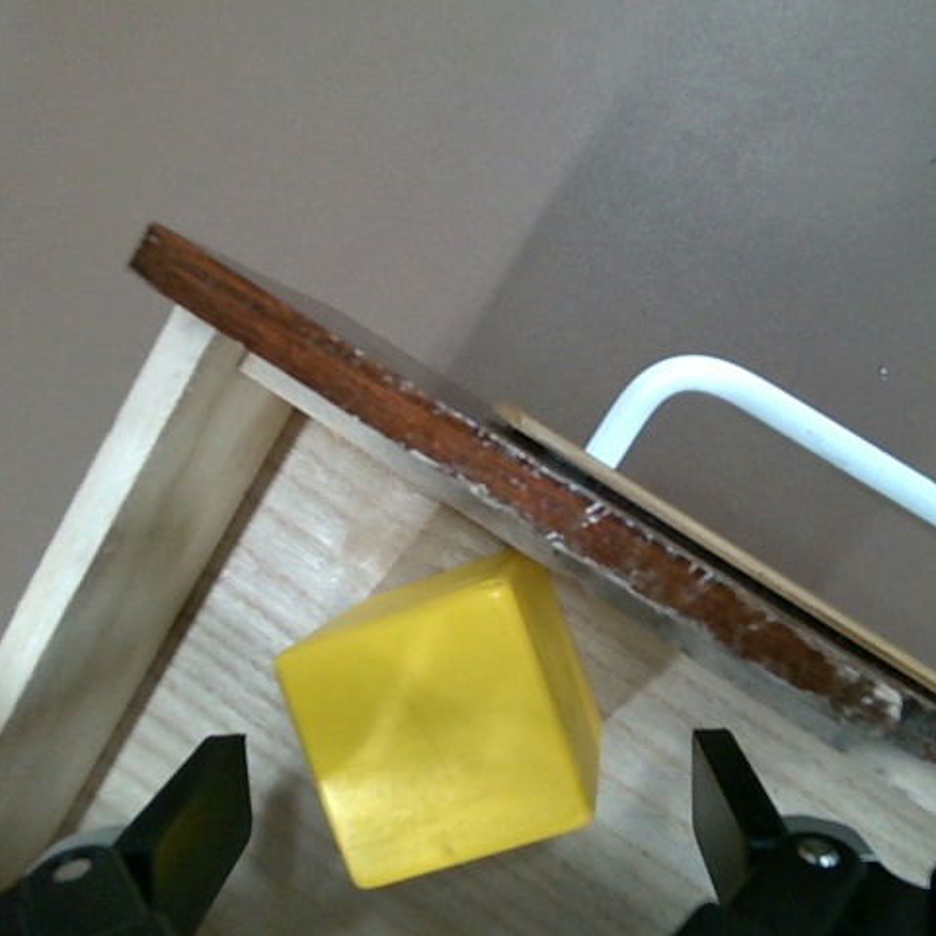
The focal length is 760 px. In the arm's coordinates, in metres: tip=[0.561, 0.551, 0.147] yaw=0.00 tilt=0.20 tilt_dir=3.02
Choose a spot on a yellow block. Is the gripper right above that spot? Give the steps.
Yellow block: pixel (445, 712)
Spot straight below the gripper: (472, 745)
Gap right in the image: about 0.002 m
Gap up in the image: about 0.019 m
Image right, in the arm's axes = (cos(yaw), sin(yaw)) = (cos(0.00), sin(0.00)) = (1.000, 0.000)
Image up, in the arm's axes = (-sin(yaw), cos(yaw)) = (0.000, 1.000)
Move = gap right * image right + gap up * image up = 0.002 * (1.000, 0.000) + 0.019 * (0.000, 1.000) = (0.002, 0.019) m
Target = tip + move = (0.561, 0.551) + (0.002, 0.019) = (0.563, 0.570) m
Distance to move = sqrt(0.002^2 + 0.019^2) = 0.019 m
Lined up (within 0.02 m)? 0.019 < 0.02, so yes
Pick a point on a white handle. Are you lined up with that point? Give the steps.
White handle: pixel (679, 375)
Spot straight below the gripper: (472, 745)
Gap right in the image: about 0.044 m
Gap up in the image: about 0.079 m
Image right, in the arm's axes = (cos(yaw), sin(yaw)) = (cos(0.00), sin(0.00)) = (1.000, 0.000)
Image up, in the arm's axes = (-sin(yaw), cos(yaw)) = (0.000, 1.000)
Move = gap right * image right + gap up * image up = 0.044 * (1.000, 0.000) + 0.079 * (0.000, 1.000) = (0.044, 0.079) m
Target = tip + move = (0.561, 0.551) + (0.044, 0.079) = (0.605, 0.630) m
Distance to move = sqrt(0.044^2 + 0.079^2) = 0.090 m
Lined up (within 0.02 m)? 0.090 >= 0.02, so no
